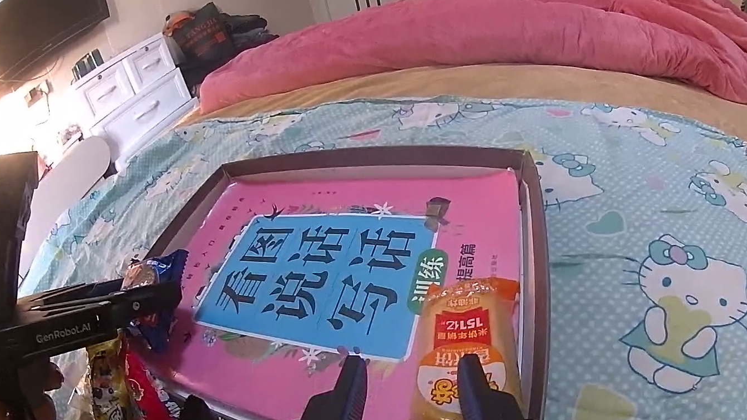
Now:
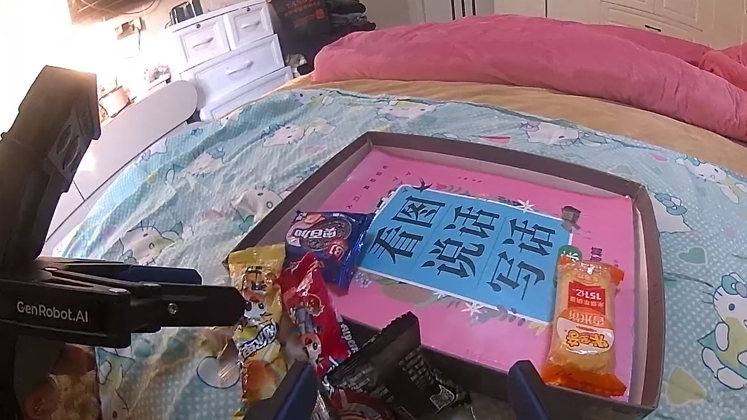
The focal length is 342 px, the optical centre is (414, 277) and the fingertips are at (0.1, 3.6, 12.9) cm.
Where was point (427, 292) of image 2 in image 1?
[265, 342]
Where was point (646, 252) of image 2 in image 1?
[533, 235]
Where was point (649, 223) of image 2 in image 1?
[534, 196]
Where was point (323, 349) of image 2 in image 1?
out of view
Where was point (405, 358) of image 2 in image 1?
out of view
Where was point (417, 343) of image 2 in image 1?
out of view
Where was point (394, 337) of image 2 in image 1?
[193, 417]
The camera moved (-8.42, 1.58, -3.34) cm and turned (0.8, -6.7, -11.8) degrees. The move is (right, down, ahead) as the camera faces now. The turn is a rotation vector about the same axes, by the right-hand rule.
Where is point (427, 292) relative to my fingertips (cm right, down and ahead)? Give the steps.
Same point in image 1: (265, 342)
Lens distortion: too large to triangulate
Depth ≈ 23.7 cm
Right of the camera = (x - centre x) * depth / focal length = (427 - 414) * 23.7 / 342 = 0.9 cm
Down from the camera = (y - centre y) * depth / focal length = (292 - 277) * 23.7 / 342 = 1.0 cm
From the fingertips = (right, down, depth) - fingertips = (0.9, 1.0, 23.7) - (0.1, 3.6, 12.9) = (0.8, -2.6, 10.8) cm
Would closing now pinch that exact spot? no
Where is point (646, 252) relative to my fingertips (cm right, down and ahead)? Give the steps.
Same point in image 1: (533, 235)
Lens distortion: too large to triangulate
Depth ≈ 22.7 cm
Right of the camera ≈ 18.5 cm
Down from the camera ≈ -2.0 cm
From the fingertips = (right, down, depth) - fingertips = (18.5, -2.0, 22.7) - (0.1, 3.6, 12.9) = (18.4, -5.6, 9.8) cm
Would closing now pinch that exact spot? no
